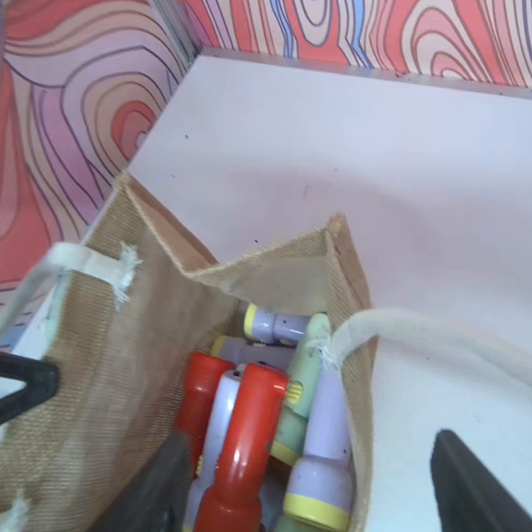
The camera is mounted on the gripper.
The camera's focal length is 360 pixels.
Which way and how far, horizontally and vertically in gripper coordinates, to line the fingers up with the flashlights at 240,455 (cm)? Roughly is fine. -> 6 cm left, 16 cm down
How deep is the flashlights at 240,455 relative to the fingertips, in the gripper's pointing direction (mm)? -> 112 mm
